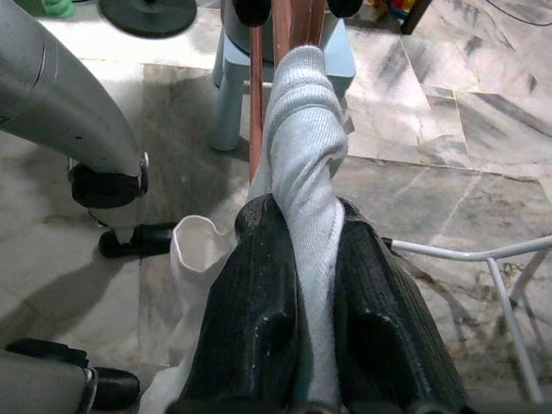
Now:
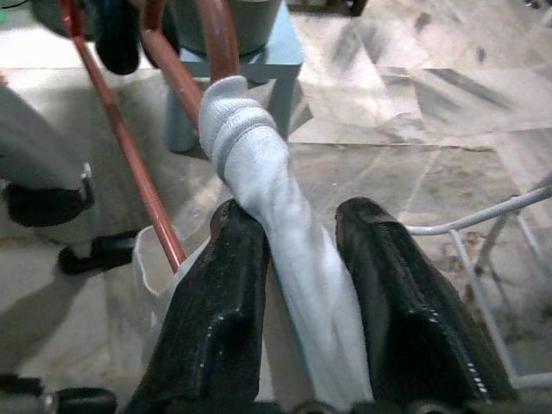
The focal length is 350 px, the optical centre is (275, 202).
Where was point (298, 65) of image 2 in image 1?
[350, 78]
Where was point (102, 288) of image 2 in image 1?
[136, 275]
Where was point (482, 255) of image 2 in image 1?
[517, 289]
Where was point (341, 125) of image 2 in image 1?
[382, 141]
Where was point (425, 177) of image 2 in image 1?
[464, 201]
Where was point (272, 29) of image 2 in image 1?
[328, 41]
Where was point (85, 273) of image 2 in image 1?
[123, 259]
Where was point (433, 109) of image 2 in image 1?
[477, 134]
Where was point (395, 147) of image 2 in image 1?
[435, 168]
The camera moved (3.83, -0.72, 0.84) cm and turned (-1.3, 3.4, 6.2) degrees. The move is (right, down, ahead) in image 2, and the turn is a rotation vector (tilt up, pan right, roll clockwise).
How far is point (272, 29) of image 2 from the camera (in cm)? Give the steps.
Match in image 1: (328, 41)
Lens distortion: small
Corrected for the turn = (328, 41) rotated by (1.3, -3.4, -6.2) degrees = (289, 29)
Disparity in x = 289 - 272 = 17 px
Pixels from centre = 289 - 275 = 14 px
Depth = (focal length · move right - pixels from centre · move ahead) / disparity = (350 · 3.83 - 14 · 0.84) / 17 = (1340.5 - 11.76) / 17 = 1328.74 / 17 = 78.2 cm
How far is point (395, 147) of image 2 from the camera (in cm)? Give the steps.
Match in image 1: (435, 168)
Lens distortion: small
Corrected for the turn = (435, 168) rotated by (1.3, -3.4, -6.2) degrees = (406, 145)
Disparity in x = 406 - 395 = 11 px
Pixels from centre = 406 - 275 = 131 px
Depth = (focal length · move right - pixels from centre · move ahead) / disparity = (350 · 3.83 - 131 · 0.84) / 11 = (1340.5 - 110.04) / 11 = 1230.46 / 11 = 111.9 cm
